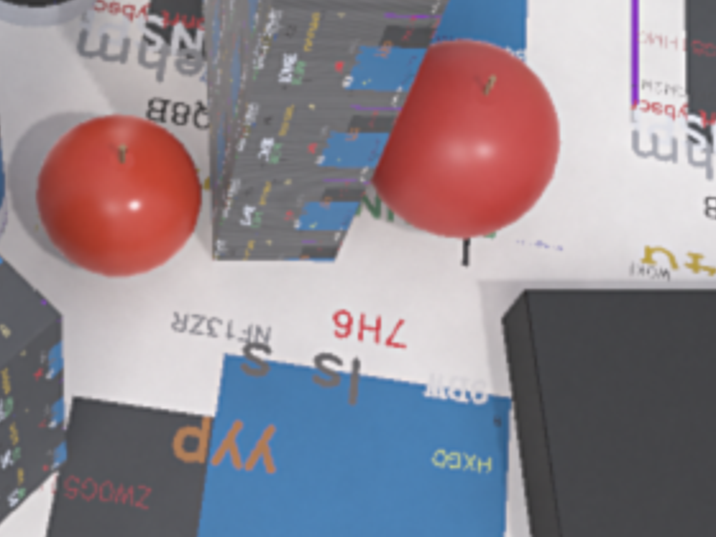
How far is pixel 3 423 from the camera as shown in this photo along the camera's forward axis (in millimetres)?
382

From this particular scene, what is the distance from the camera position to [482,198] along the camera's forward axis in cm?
50.2

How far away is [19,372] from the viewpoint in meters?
0.358

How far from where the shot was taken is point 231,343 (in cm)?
51.8
